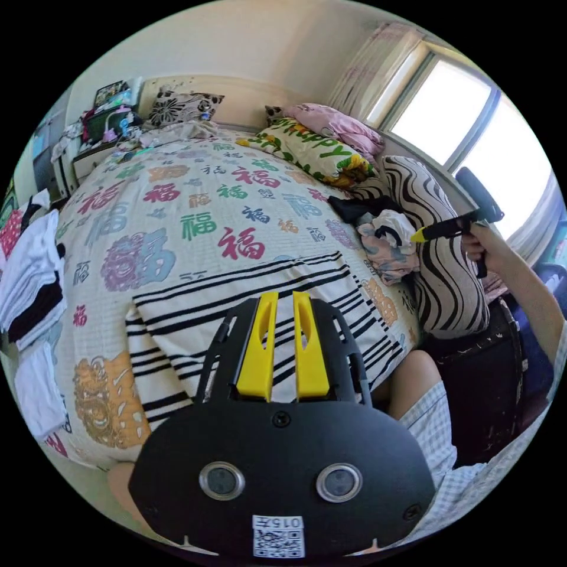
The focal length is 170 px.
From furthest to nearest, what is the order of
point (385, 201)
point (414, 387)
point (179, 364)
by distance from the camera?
point (385, 201)
point (414, 387)
point (179, 364)

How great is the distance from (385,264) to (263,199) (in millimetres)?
425

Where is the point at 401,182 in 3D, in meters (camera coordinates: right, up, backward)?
(0.480, 0.447, -0.501)

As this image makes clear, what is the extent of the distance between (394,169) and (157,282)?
3.080ft

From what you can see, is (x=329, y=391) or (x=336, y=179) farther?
(x=336, y=179)

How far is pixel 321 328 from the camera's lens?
0.290 feet

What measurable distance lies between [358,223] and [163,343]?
2.154ft

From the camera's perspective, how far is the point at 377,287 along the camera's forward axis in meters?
0.43

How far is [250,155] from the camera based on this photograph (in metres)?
0.65

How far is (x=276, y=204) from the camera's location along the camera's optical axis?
455 millimetres

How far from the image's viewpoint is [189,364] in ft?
0.63

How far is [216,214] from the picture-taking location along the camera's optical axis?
35.1 centimetres

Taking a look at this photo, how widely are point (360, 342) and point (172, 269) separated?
37.2cm

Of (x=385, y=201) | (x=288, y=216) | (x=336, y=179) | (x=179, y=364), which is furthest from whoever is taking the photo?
(x=336, y=179)

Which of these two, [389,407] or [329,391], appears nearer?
[329,391]

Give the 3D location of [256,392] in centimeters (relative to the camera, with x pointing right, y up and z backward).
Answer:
(-1.2, -4.2, -6.0)

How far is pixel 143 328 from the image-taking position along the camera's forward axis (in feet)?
0.61

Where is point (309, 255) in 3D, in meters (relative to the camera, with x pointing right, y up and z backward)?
(0.055, 0.082, -0.385)

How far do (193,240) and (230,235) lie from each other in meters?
0.08

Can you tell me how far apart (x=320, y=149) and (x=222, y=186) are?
599mm

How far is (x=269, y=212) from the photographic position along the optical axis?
421 millimetres

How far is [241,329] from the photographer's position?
8.7 centimetres

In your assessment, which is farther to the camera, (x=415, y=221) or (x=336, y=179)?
(x=336, y=179)
